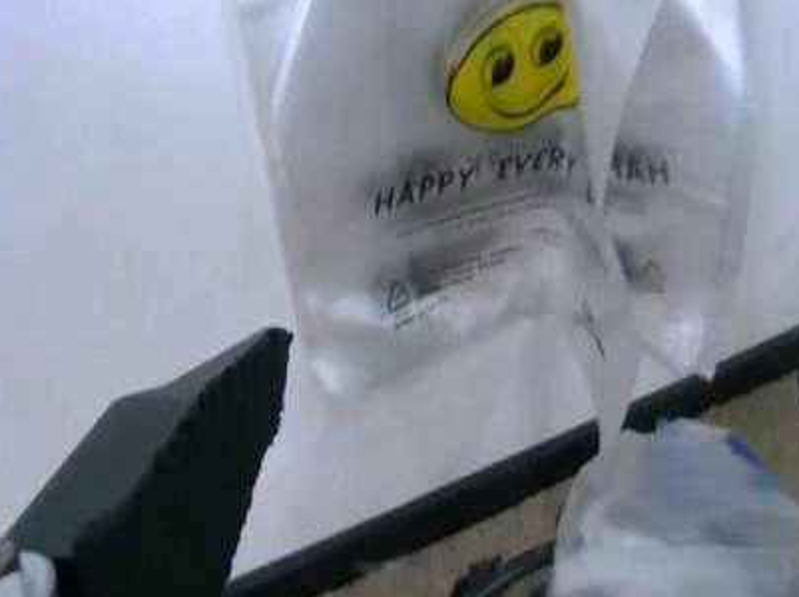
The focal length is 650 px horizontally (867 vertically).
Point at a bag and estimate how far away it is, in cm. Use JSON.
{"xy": [445, 28], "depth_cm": 38.0}
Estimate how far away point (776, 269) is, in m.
0.68
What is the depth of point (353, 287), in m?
0.45
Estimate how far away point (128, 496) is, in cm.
7.8
